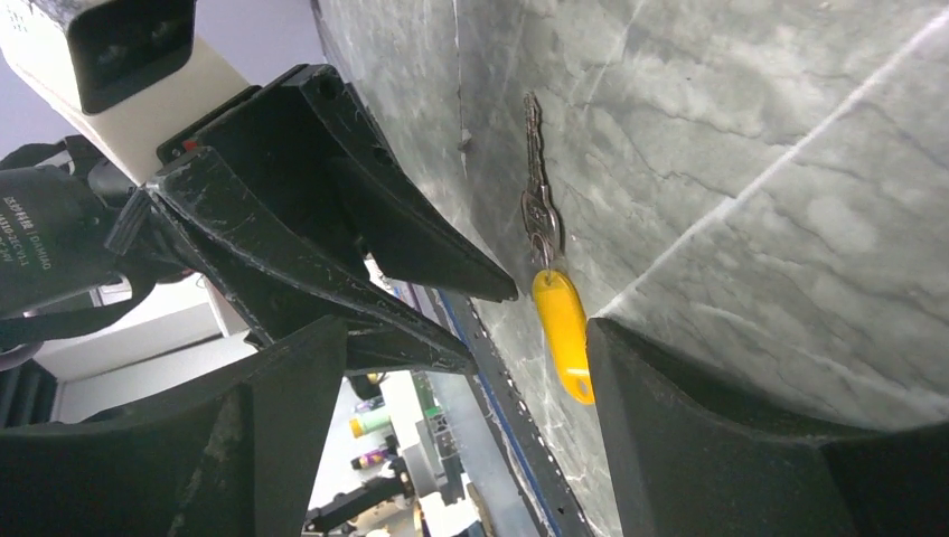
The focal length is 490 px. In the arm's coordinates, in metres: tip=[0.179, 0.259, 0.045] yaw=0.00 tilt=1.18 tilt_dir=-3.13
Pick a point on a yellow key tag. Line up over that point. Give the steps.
Yellow key tag: at (555, 291)
Going straight down, the gripper lands at: (571, 290)
Error right in the picture ~ -0.006 m
Error up in the picture ~ -0.007 m
Picture right, in the arm's axes = (cos(yaw), sin(yaw)) = (cos(0.00), sin(0.00)) = (1.000, 0.000)
Picture up, in the arm's axes = (-sin(yaw), cos(yaw)) = (0.000, 1.000)
Move = error right * picture right + error up * picture up = -0.006 * (1.000, 0.000) + (-0.007) * (0.000, 1.000) = (-0.006, -0.007) m
Target = tip + move = (0.179, 0.259) + (-0.006, -0.007) = (0.173, 0.252) m
Distance to move = sqrt((-0.006)**2 + (-0.007)**2) = 0.009 m
Lined up before moving (within 0.02 m)? 0.009 < 0.02, so yes
